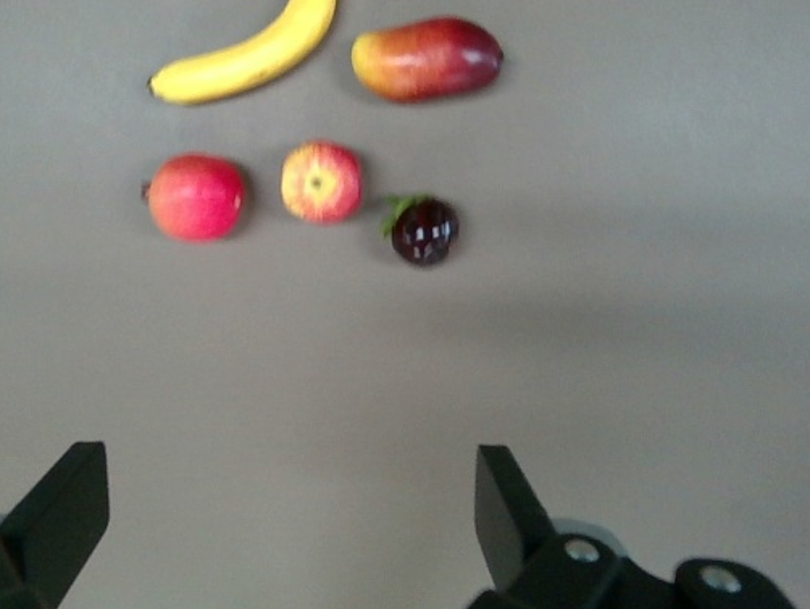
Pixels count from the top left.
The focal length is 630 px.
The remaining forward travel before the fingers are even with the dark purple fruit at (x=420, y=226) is 36.0 centimeters.
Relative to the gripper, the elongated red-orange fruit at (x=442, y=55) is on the right.
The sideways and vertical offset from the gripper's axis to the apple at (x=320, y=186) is 0.1 centimeters to the right and 7.6 centimeters up.
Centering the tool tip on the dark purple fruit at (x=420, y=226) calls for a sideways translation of 8.4 centimeters to the right.
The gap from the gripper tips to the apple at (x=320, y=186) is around 35.8 centimeters.
